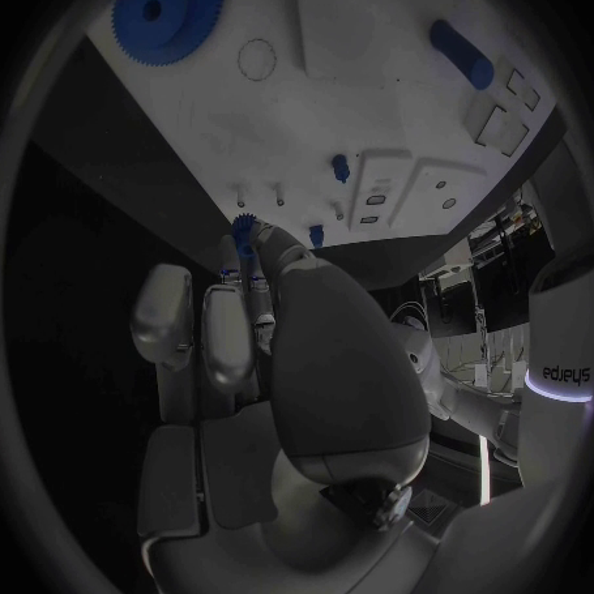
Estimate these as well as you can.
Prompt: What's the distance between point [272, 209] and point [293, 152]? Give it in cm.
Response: 7.4

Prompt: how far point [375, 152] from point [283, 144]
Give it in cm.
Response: 8.4

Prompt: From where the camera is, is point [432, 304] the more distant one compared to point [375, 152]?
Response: yes

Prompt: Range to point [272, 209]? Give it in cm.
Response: 19.9

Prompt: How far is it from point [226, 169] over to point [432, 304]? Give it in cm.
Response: 188.7

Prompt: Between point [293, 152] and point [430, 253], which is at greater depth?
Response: point [430, 253]

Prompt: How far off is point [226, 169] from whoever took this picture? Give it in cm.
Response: 13.7

